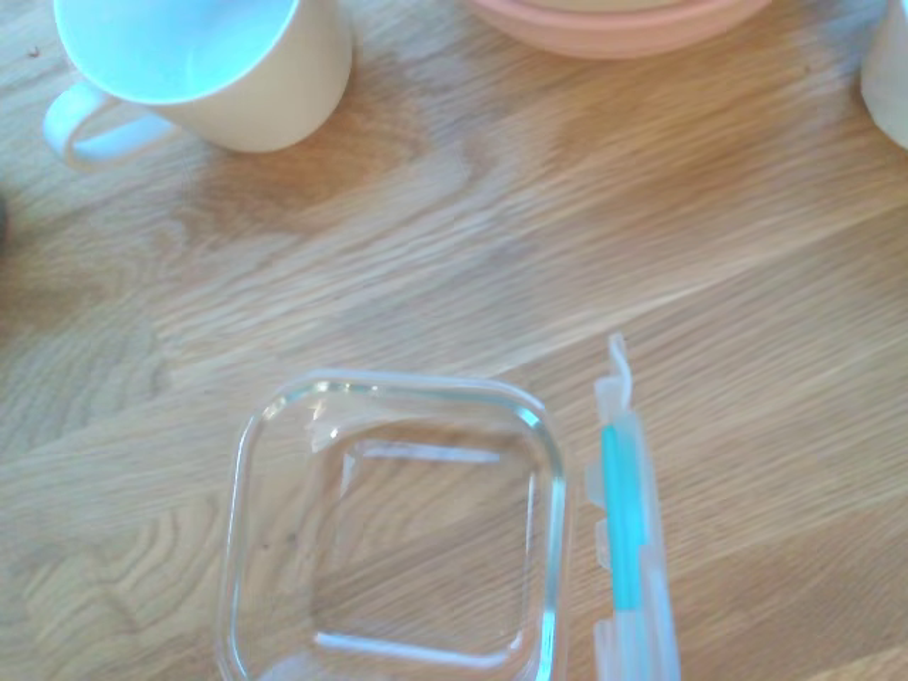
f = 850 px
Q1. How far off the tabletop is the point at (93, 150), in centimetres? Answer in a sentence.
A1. Relative to the tabletop, the height of the point at (93, 150) is 5.3 centimetres.

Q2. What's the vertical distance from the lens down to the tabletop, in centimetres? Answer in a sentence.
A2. The lens's height over the tabletop is 36.1 centimetres.

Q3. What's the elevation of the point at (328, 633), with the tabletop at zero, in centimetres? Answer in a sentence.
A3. The point at (328, 633) is 0.0 centimetres above the tabletop.

